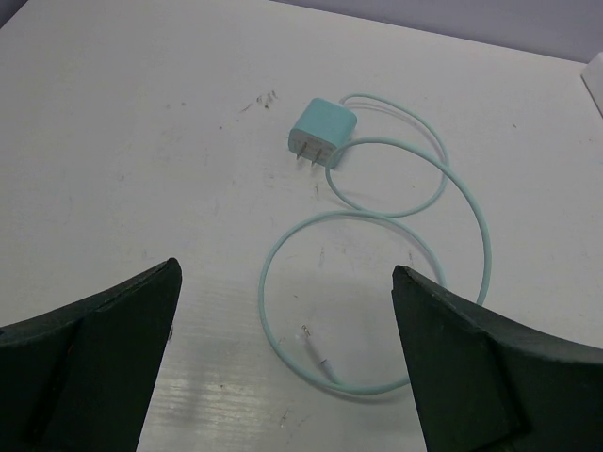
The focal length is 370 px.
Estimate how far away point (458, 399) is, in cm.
8.7
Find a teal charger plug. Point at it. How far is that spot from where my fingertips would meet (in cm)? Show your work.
Where the fingertips would meet: pixel (285, 272), depth: about 14.9 cm
Teal charger plug: pixel (321, 134), depth: about 27.7 cm
Ahead = object depth - fingertip depth = 27.7 - 14.9 = 12.8 cm
Right of the fingertips: about 2.2 cm
Down from the fingertips: about -8.8 cm
Straight-line distance = sqrt(ahead^2 + right^2 + down^2) = sqrt(12.8^2 + 2.2^2 + (-8.8)^2) = 15.7 cm
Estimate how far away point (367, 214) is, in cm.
27.6
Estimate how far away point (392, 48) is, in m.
0.401
